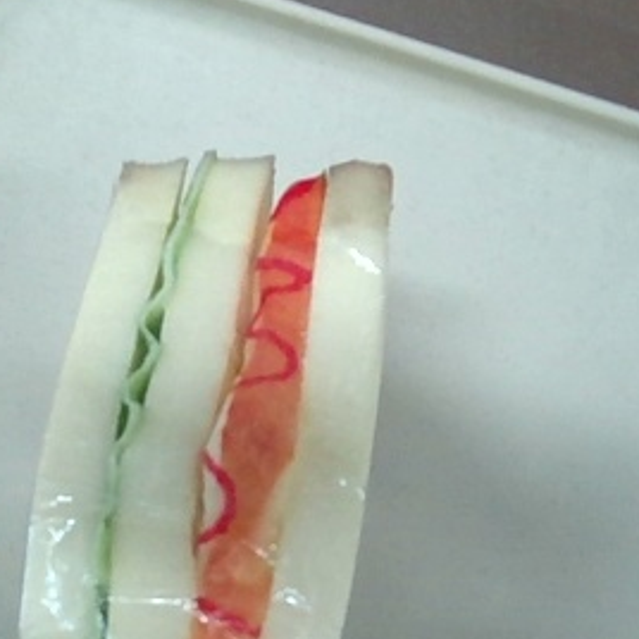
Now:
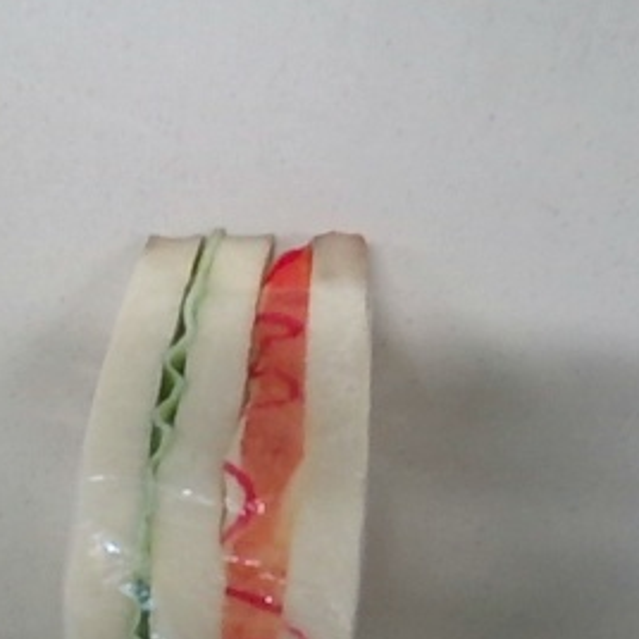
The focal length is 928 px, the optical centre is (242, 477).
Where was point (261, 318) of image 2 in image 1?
moved
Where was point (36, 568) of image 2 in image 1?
hidden
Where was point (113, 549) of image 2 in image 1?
moved
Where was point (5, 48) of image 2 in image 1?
hidden
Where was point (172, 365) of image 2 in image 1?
moved
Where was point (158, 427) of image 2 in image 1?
moved
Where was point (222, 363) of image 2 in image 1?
moved
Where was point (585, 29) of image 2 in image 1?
out of view
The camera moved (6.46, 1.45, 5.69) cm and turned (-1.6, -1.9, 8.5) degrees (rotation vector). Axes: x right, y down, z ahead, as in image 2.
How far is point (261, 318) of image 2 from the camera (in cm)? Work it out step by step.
In image 1: it moved, so can't triangulate
Depth ≈ 16.7 cm
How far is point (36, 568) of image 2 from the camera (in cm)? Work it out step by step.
In image 1: hidden, so can't triangulate
Depth ≈ 21.9 cm
